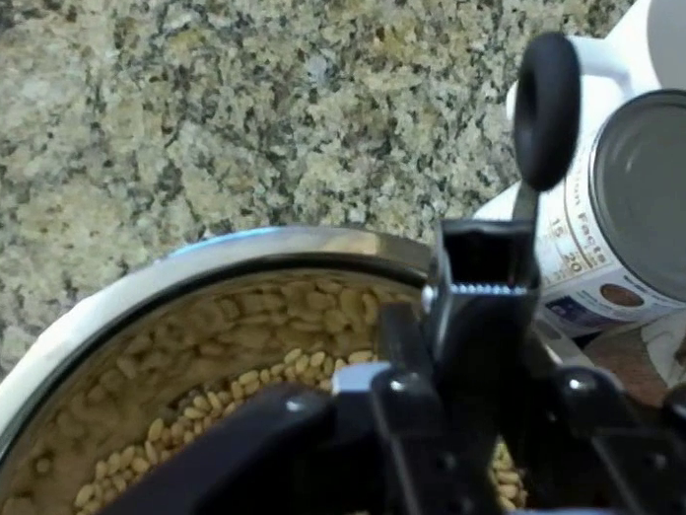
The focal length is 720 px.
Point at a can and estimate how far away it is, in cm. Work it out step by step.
Pixel: (662, 214)
Opposite edges: (630, 99), (677, 309)
Size in pixels = sqrt((677 - 630)**2 + (309 - 99)**2) = 215 px
True size ~ 7.2 cm
Depth = focal length * true size / size in pixels = 720 * 7.2 / 215 = 24.1 cm
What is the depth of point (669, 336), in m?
0.314
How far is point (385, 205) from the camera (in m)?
0.336
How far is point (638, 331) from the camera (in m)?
0.312
